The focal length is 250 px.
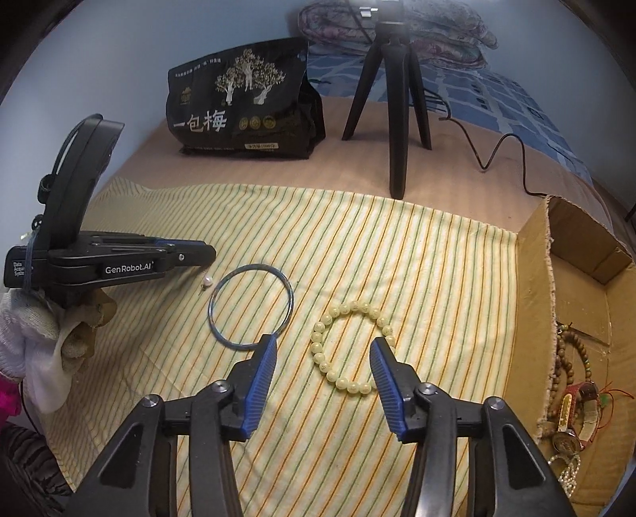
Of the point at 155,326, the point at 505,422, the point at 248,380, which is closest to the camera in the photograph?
the point at 505,422

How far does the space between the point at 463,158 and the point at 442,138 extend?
5.2 cm

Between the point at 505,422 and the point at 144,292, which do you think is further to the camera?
the point at 144,292

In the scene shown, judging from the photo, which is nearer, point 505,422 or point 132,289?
point 505,422

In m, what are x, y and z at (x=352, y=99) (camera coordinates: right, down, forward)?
(0.060, -0.322, 0.360)

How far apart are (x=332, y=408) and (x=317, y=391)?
16mm

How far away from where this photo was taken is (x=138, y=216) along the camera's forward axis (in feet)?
0.844

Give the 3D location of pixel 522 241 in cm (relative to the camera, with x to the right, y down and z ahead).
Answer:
(18.2, -3.1, 16.2)

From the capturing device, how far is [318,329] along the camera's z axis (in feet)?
0.541

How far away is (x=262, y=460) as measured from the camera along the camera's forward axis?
0.125 meters

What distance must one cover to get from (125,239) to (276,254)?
13.3 cm

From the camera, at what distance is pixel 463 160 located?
24.8 cm

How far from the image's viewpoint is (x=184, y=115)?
10.04 inches

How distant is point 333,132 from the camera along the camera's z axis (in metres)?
0.298

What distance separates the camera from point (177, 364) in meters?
0.162

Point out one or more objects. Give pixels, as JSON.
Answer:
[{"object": "thin bangle", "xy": [251, 306]}]

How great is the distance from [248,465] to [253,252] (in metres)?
0.168

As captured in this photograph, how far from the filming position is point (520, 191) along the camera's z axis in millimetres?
217
